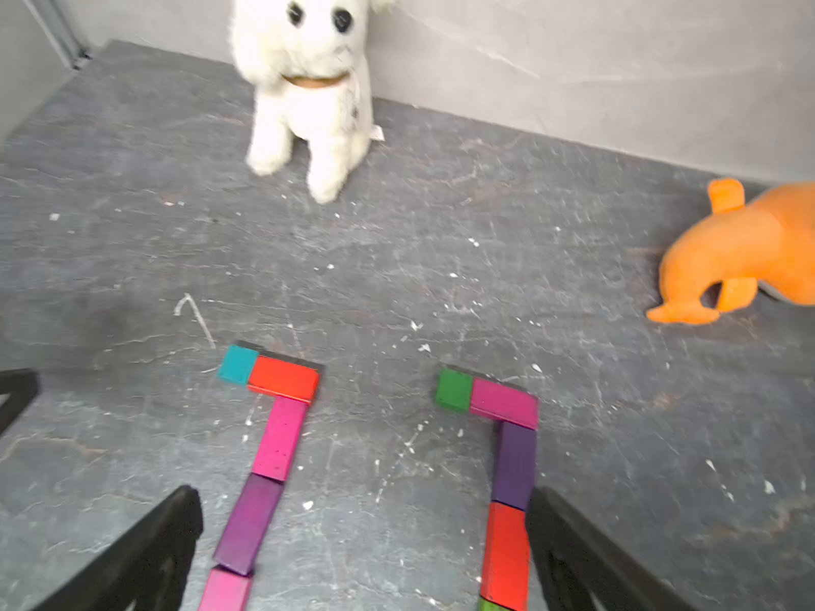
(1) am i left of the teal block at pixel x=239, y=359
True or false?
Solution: False.
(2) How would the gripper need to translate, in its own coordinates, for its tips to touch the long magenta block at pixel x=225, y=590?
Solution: Left by 4.1 inches, down by 7.7 inches and forward by 2.9 inches.
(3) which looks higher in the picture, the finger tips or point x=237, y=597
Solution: The finger tips.
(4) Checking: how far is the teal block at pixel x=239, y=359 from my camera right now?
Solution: 12.5 inches.
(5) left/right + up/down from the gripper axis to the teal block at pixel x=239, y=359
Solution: Left by 4.8 inches and down by 3.8 inches.
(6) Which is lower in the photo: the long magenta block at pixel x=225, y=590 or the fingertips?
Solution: The long magenta block at pixel x=225, y=590.
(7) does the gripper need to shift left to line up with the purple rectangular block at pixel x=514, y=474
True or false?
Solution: False.
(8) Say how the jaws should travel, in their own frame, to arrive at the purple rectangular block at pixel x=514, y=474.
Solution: Right by 4.7 inches, down by 6.1 inches and forward by 5.3 inches.
